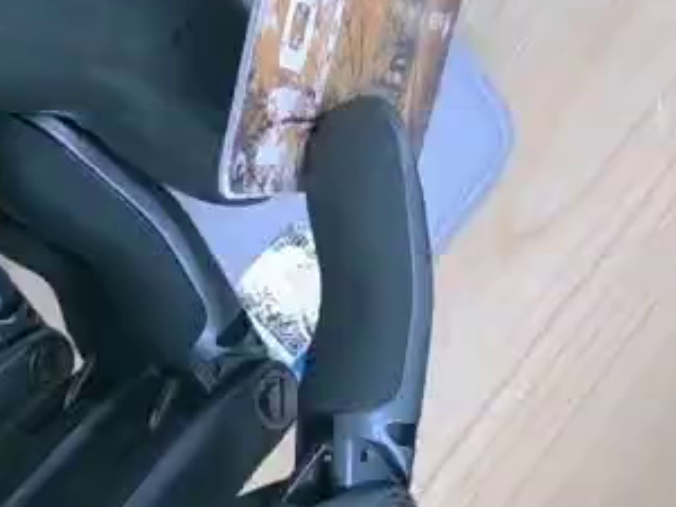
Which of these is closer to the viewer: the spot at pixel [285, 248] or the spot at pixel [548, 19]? the spot at pixel [285, 248]
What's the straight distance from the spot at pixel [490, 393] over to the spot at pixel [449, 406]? 0.015 meters
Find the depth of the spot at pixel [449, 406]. 0.273 meters
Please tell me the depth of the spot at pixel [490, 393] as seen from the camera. 0.281 meters
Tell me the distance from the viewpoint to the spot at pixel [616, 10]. 0.279 meters
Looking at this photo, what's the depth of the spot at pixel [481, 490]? 0.286 meters
